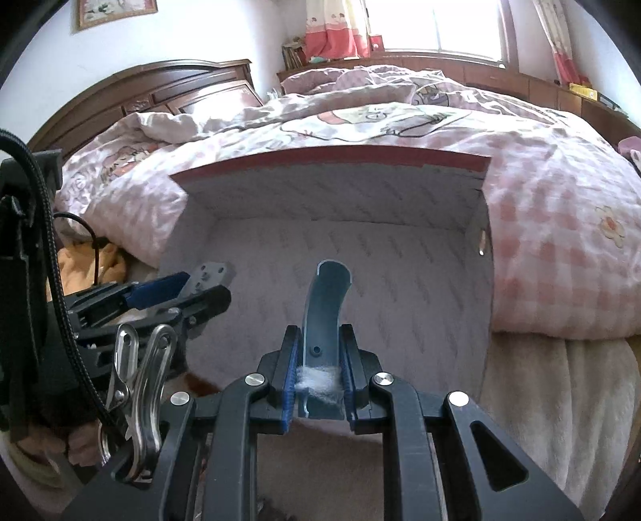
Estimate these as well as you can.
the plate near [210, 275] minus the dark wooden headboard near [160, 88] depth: -26.8 inches.
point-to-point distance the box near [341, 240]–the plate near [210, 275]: 4.5 inches.
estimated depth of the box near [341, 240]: 8.6 inches.
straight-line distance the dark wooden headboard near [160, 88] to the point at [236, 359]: 59.2 inches.
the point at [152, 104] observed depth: 33.8 inches.
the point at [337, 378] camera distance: 3.7 inches.
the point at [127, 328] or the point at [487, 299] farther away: The point at [487, 299].
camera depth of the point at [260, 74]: 61.8 inches.
